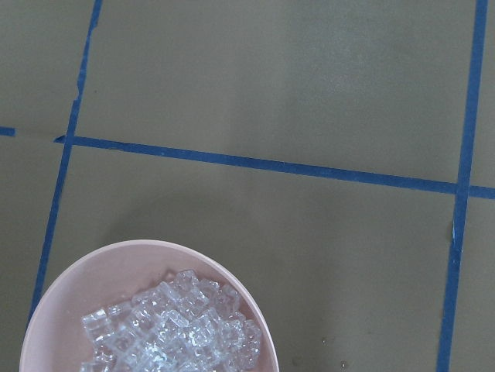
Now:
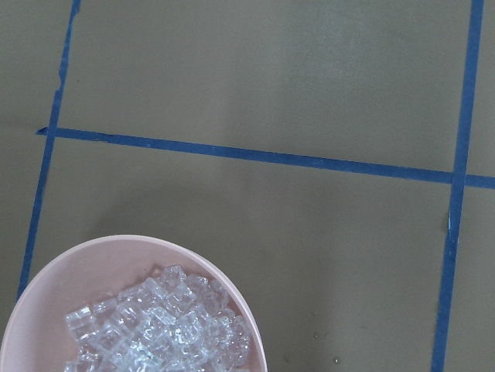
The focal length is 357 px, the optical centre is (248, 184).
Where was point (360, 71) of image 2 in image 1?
[367, 85]
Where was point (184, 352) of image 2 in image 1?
[197, 354]
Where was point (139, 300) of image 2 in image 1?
[153, 303]
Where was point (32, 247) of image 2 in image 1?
[48, 251]
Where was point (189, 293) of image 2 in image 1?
[202, 297]
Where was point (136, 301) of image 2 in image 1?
[150, 304]
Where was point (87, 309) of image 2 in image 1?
[102, 312]
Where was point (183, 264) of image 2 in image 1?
[196, 269]
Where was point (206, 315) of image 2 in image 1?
[218, 318]
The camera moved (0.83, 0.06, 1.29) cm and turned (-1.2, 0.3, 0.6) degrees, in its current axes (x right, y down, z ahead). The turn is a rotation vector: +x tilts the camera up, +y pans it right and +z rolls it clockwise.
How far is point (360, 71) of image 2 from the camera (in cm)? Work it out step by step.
Match in image 1: (367, 85)
Lens distortion: small
Corrected for the turn = (367, 85) rotated by (1.2, -0.3, -0.6) degrees = (365, 76)
Parallax in x = 365 − 360 = 5 px, too small to triangulate
Depth by eye ≈ 33.4 cm
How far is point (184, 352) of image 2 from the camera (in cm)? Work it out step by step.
Match in image 1: (197, 354)
Lens distortion: small
Corrected for the turn = (197, 354) rotated by (1.2, -0.3, -0.6) degrees = (197, 346)
Parallax in x = 197 − 184 = 13 px
Pixels from centre = 197 − 248 = -51 px
Depth = (focal length × move right − pixels from centre × move ahead) / parallax = (357 × 0.83 − (-51) × 1.29) / 13 = (296.31 − (-65.79)) / 13 = 362.1 / 13 = 27.9 cm
